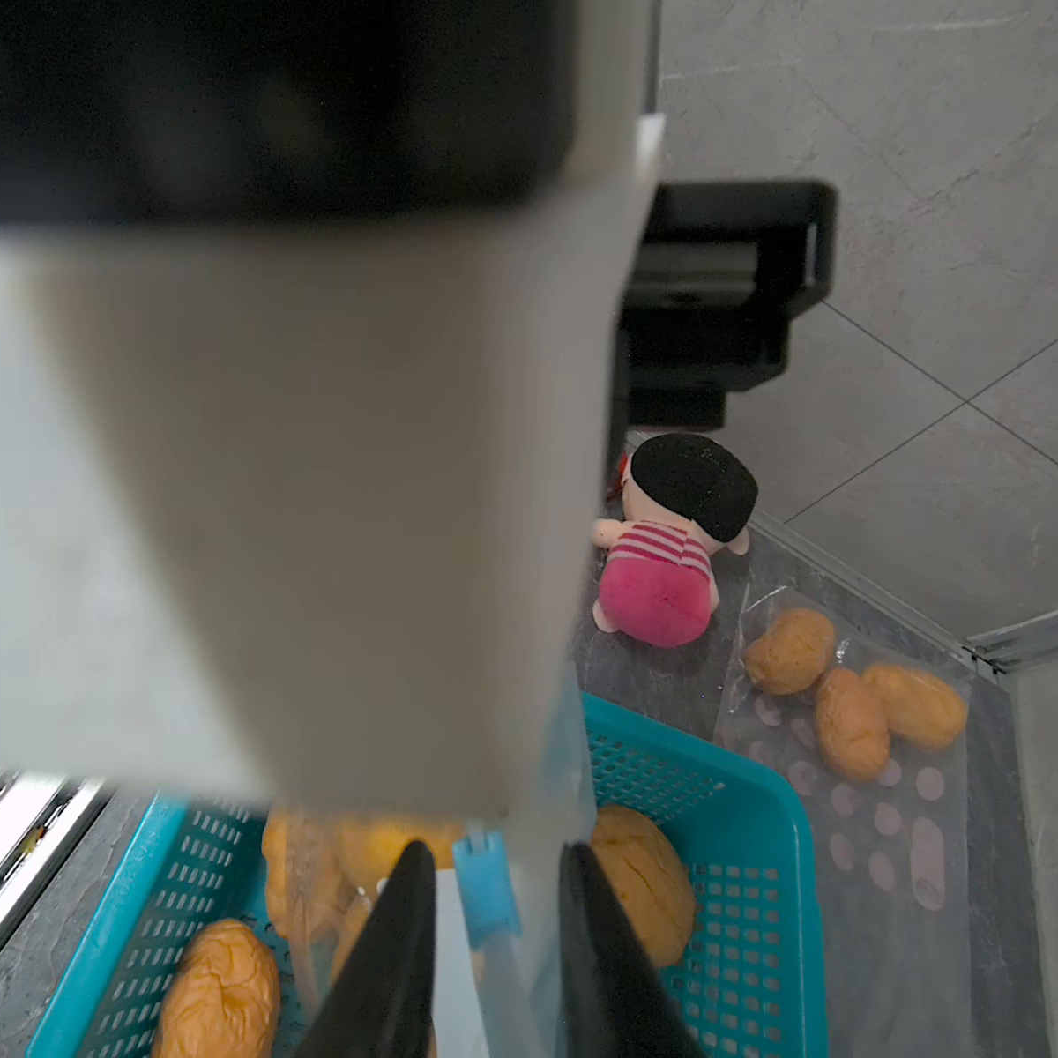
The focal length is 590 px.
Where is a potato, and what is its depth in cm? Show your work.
Position in the image: (786, 659)
Opposite edges: (757, 687), (827, 618)
Apparent size = √((827 - 757)² + (687 - 618)²) = 98 px
Actual size ≈ 8.3 cm
Distance = focal length × actual size / apparent size = 590 × 8.3 / 98 = 50.0 cm
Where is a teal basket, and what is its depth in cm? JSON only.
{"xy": [745, 986], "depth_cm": 34.4}
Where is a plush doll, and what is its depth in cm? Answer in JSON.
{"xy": [692, 490], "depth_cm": 50.1}
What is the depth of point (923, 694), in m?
0.51
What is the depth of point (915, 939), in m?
0.47
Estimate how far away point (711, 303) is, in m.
0.10
